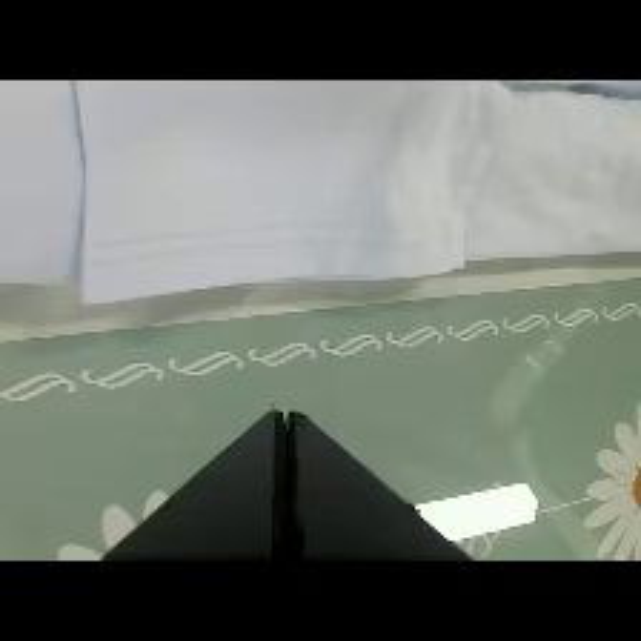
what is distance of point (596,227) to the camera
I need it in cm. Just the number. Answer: 35.8
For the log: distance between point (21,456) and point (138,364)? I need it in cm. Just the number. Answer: 5.5
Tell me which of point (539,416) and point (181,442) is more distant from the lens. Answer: point (539,416)
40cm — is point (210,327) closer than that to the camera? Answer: yes
